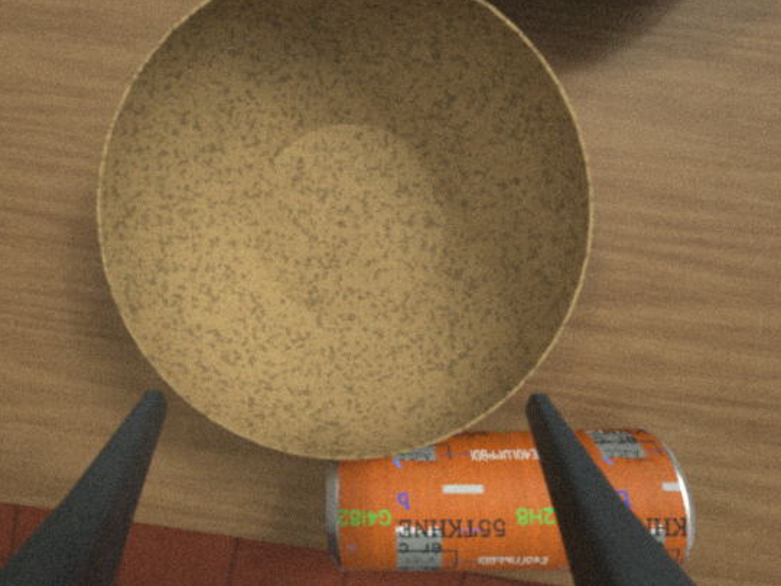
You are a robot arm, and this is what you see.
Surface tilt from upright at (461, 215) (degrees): 55°
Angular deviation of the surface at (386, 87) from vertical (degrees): 49°
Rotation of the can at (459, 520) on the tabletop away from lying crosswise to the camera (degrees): 2°
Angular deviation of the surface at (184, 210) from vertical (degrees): 41°
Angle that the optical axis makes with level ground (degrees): 81°
